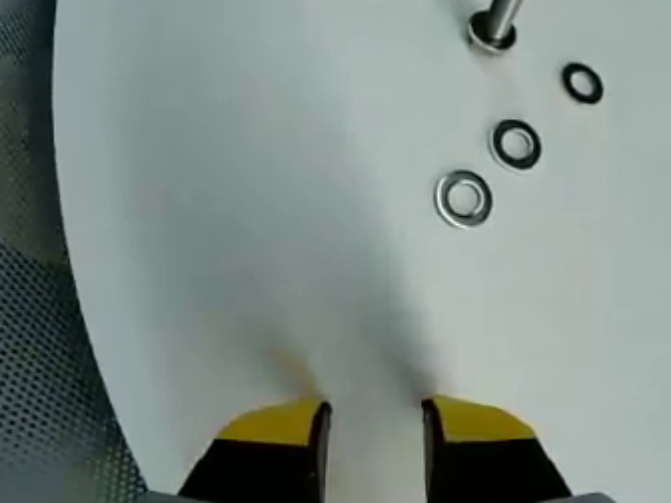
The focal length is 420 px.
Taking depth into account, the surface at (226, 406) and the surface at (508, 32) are 165 millimetres apart.
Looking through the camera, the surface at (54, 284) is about 148 millimetres away.
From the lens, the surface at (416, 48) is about 141 millimetres away.
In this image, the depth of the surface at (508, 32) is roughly 132 millimetres.
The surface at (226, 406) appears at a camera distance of 128 millimetres.
